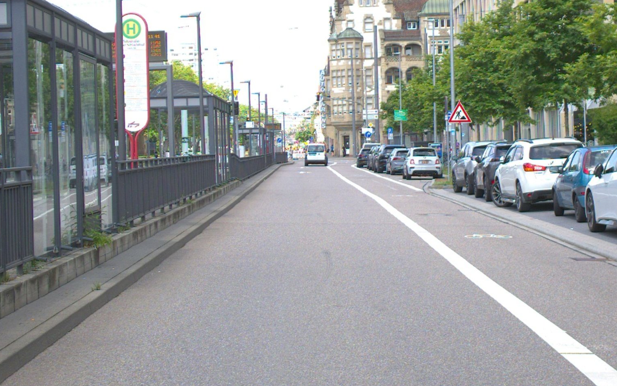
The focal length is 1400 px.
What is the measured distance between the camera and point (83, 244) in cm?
1578

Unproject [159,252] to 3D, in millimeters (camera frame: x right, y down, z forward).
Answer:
(-1940, 774, 18257)

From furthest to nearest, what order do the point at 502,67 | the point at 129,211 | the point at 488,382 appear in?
the point at 502,67
the point at 129,211
the point at 488,382

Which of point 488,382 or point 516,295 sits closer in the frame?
point 488,382

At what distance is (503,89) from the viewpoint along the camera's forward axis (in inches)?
2368

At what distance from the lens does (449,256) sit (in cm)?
1935

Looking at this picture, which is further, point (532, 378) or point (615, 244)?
point (615, 244)

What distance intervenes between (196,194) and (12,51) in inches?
497

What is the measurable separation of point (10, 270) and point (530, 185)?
21071mm

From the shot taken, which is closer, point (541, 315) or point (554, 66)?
point (541, 315)

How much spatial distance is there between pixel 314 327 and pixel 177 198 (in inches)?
512

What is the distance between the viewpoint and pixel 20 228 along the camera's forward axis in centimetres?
1217

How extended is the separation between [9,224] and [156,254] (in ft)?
21.3

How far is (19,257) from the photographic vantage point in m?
12.2

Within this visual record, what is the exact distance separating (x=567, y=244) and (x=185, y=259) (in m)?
6.53

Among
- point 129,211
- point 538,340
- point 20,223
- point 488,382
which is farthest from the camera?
point 129,211

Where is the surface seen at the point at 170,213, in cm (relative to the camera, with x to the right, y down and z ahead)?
(-242, 35, 2446)

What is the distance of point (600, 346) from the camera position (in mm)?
10823

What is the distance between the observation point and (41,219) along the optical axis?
13.0 metres

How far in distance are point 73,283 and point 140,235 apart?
508cm

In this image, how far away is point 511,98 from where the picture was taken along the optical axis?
197 feet

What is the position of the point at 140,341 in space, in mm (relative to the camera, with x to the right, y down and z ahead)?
(-1325, 1163, 11027)

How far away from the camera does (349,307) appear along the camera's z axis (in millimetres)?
13347
